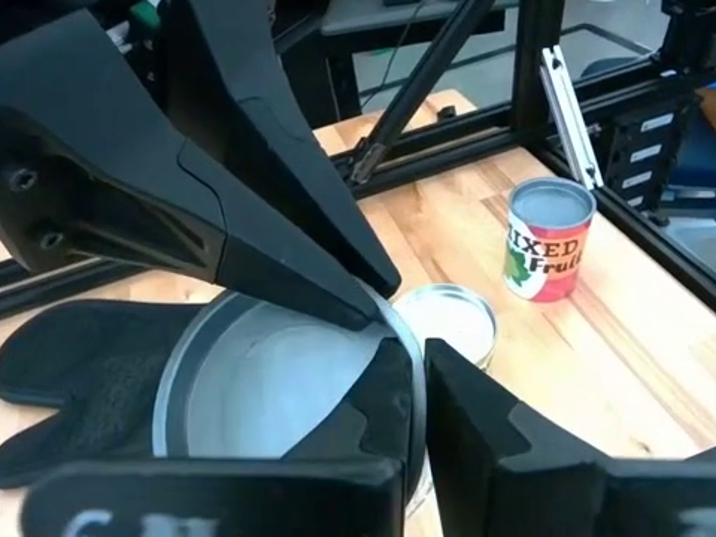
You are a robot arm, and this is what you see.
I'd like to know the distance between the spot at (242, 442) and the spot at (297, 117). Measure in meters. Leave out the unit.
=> 0.079
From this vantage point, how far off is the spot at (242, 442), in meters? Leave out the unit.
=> 0.120
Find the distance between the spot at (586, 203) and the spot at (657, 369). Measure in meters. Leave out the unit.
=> 0.134
